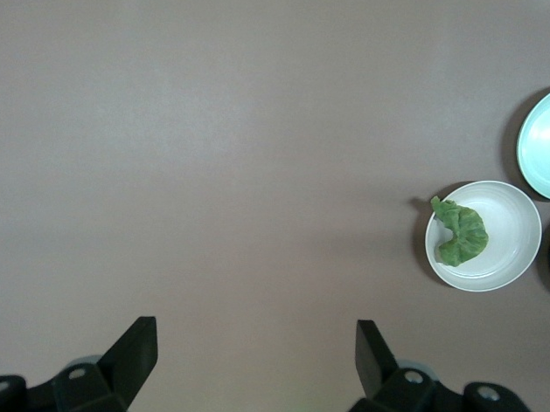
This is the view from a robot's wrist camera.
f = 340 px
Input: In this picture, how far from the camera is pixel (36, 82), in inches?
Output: Around 23.0 inches.
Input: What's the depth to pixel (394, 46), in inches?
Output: The depth is 22.0 inches.
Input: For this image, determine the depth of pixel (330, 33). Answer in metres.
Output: Roughly 0.558 metres from the viewpoint.
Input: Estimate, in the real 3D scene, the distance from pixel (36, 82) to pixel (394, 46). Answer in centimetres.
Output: I'd say 61.3 centimetres.
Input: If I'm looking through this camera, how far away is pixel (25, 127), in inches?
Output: 23.5 inches or so.
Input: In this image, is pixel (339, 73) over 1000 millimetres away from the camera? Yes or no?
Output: no
